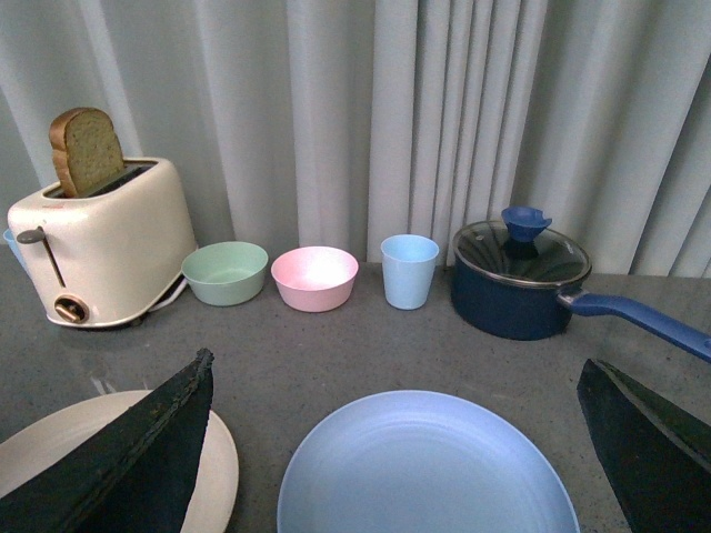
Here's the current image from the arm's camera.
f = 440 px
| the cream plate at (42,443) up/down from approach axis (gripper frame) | Down: 25.2cm. |
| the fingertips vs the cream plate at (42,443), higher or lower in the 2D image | Higher. |
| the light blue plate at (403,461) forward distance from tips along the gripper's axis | 17.7cm. |
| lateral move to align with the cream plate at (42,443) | Left: 28.2cm. |
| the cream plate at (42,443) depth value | 38.3cm. |
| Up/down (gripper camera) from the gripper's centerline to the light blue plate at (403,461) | Down. |
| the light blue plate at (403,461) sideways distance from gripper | Right: 3.4cm. |
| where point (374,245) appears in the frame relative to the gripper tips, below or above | Above. |
